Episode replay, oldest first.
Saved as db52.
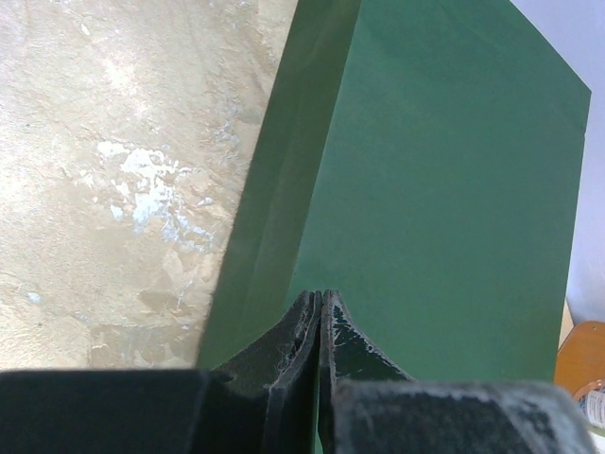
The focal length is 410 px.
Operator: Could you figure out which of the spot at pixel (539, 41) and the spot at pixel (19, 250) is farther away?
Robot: The spot at pixel (539, 41)
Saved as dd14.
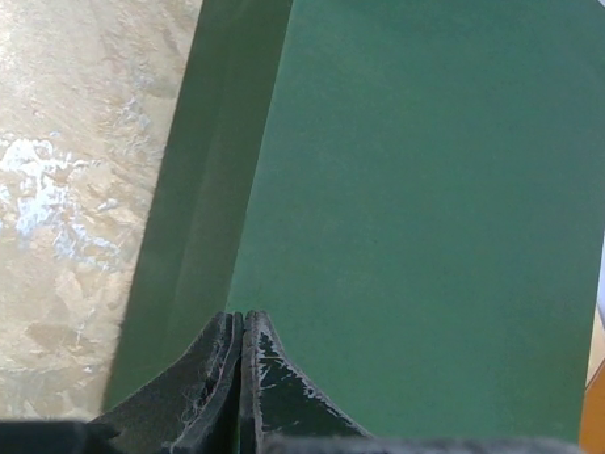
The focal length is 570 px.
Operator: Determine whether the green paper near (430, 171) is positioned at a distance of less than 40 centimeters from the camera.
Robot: Yes
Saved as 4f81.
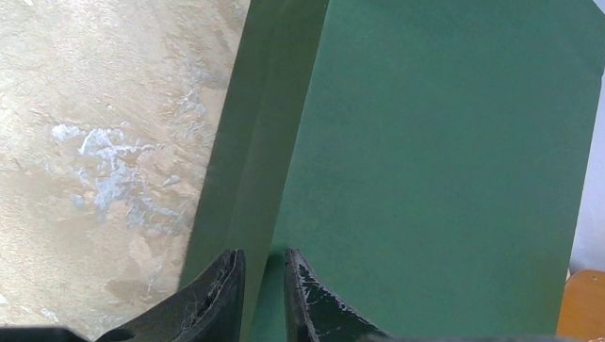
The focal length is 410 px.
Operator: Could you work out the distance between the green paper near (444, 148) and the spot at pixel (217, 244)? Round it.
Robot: 12 centimeters
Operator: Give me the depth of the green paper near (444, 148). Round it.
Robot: 21 centimeters
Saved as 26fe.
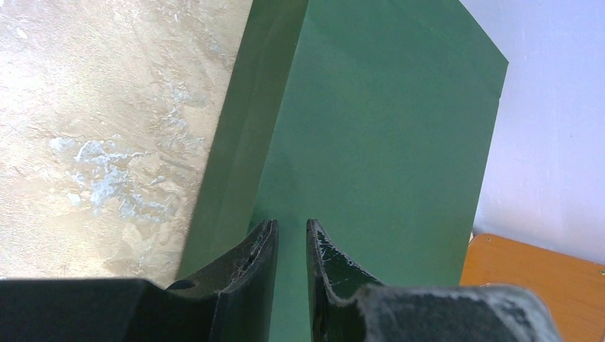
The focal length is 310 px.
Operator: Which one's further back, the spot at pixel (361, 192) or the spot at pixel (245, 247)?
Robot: The spot at pixel (361, 192)
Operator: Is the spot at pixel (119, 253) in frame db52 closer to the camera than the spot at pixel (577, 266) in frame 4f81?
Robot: Yes
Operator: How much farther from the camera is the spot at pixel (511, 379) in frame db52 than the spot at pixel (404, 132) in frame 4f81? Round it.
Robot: 6 centimeters
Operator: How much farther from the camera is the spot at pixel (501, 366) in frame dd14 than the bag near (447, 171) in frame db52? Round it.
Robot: 5 centimeters
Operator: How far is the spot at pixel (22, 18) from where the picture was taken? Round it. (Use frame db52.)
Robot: 20 centimeters
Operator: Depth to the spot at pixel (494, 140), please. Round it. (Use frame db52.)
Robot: 25 centimeters
